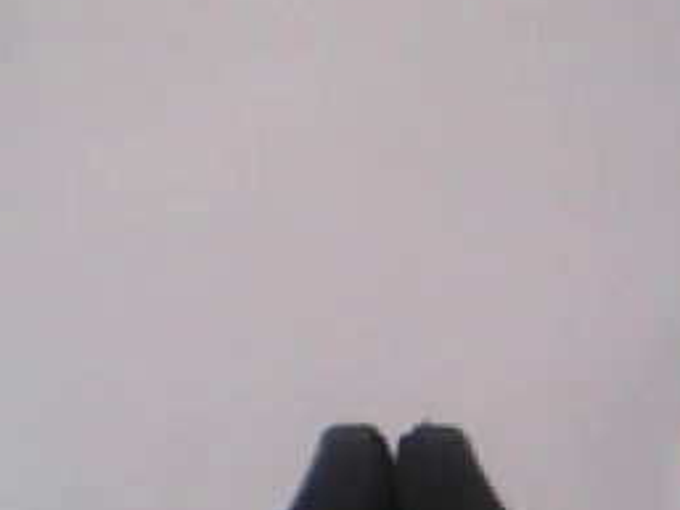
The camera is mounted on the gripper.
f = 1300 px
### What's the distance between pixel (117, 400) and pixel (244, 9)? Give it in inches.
About 11.2 inches.

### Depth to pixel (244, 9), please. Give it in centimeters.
67.5 centimeters from the camera.

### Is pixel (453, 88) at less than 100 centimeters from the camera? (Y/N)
Y

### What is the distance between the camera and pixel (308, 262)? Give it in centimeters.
Depth: 49.9 centimeters.

